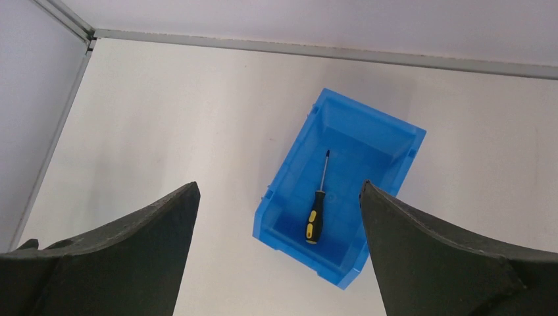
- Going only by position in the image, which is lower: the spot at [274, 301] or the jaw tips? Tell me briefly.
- In the image, the spot at [274, 301] appears lower than the jaw tips.
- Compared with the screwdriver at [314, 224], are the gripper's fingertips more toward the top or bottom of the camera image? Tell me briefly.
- The gripper's fingertips are closer to the top edge than the screwdriver at [314, 224].
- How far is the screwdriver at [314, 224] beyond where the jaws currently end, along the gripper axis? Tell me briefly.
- 4.7 in ahead.
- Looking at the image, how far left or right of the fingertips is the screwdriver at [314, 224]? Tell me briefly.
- Around 2.1 in to the right.
